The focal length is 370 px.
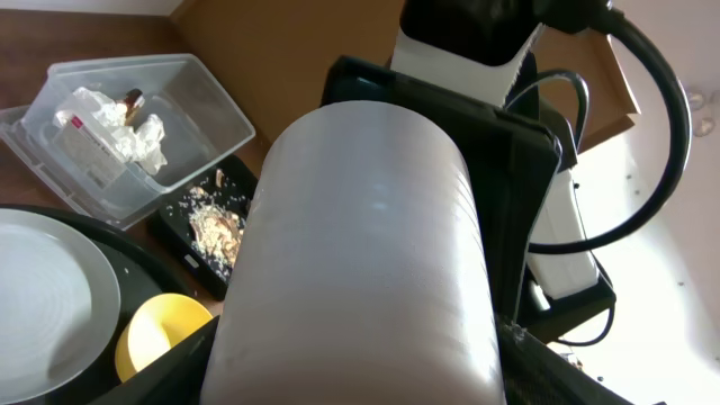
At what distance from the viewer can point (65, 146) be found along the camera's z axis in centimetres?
44.1

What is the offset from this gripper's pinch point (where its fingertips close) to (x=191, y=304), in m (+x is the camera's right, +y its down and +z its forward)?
(-0.215, 0.095, 0.369)

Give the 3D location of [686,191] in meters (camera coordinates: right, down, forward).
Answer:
(2.185, -0.077, 2.422)

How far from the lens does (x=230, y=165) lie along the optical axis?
29.48 inches

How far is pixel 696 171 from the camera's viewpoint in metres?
2.364

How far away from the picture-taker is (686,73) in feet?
7.159

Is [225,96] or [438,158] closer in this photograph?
[438,158]

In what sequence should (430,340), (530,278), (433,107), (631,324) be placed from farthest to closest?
1. (631,324)
2. (530,278)
3. (433,107)
4. (430,340)

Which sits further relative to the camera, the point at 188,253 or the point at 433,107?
the point at 188,253

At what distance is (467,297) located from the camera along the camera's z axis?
0.075 m

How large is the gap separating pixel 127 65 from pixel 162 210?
0.714 feet

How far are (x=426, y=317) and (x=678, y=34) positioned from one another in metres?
2.939

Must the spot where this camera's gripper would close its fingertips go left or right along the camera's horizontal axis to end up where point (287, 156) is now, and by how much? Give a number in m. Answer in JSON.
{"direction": "left", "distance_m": 0.019}

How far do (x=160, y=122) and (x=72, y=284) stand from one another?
332 millimetres

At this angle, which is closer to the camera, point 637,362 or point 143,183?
point 143,183

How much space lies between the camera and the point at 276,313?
66 mm

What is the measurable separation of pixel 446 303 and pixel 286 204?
0.041 meters

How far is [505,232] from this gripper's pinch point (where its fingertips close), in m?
0.059

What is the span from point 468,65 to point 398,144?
6.7cm

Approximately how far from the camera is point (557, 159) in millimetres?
132

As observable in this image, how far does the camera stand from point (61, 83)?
1.356 feet

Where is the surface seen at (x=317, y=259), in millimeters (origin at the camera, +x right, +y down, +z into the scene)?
(-8, 11, 71)

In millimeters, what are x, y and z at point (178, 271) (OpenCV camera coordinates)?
(-265, 99, 528)

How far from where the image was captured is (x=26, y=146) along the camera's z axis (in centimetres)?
43.5

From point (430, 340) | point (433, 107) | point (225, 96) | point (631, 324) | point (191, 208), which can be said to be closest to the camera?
point (430, 340)

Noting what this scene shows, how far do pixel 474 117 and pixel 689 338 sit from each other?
11.663ft

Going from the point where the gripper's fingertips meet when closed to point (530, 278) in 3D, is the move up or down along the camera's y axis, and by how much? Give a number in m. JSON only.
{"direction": "down", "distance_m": 0.051}
